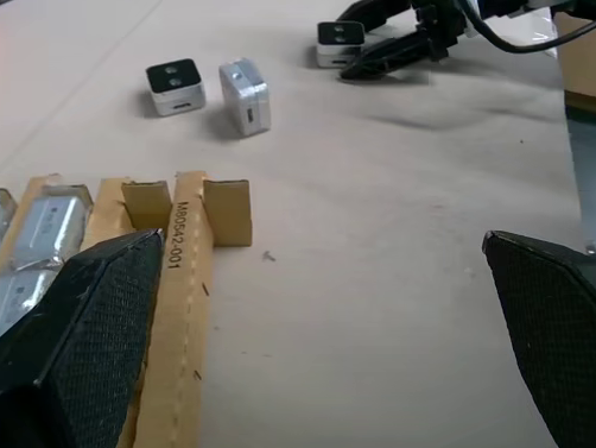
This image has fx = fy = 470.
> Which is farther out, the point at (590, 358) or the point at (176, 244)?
point at (176, 244)
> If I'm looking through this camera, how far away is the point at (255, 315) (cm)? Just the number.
24.6
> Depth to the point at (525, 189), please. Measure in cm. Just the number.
30.6
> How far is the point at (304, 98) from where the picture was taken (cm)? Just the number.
36.4
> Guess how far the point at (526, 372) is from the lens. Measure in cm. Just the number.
8.8
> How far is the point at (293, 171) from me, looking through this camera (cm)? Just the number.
31.3
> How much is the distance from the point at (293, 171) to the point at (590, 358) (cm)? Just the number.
25.4
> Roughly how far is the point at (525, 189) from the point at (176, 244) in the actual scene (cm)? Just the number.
22.2
